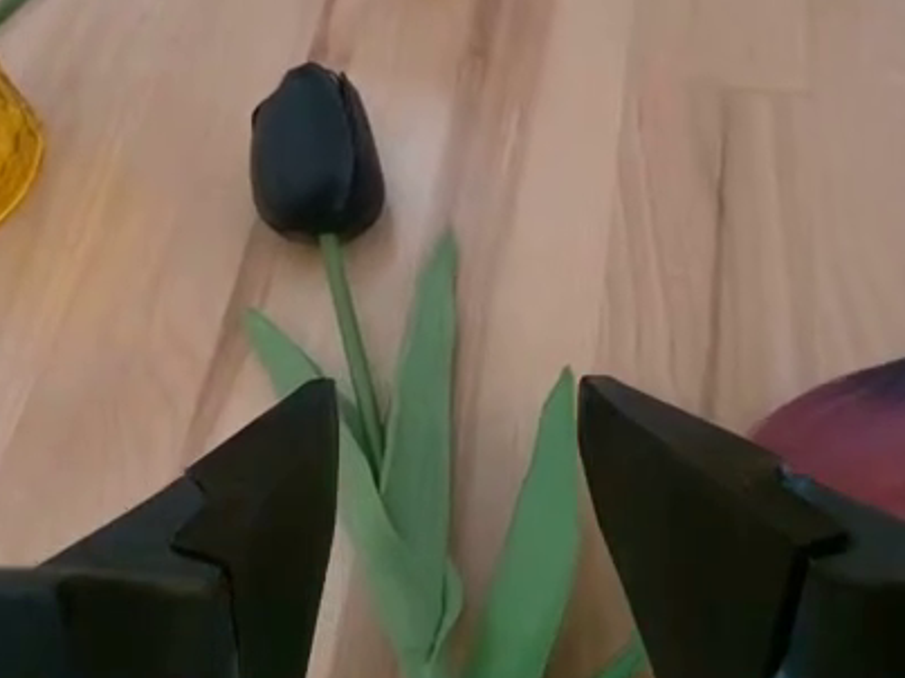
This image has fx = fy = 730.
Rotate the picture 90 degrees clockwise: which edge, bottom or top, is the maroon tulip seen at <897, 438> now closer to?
Bottom.
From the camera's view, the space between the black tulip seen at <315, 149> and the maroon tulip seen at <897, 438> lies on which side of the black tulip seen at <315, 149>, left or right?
Right.
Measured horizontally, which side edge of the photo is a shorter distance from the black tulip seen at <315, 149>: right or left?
Left.
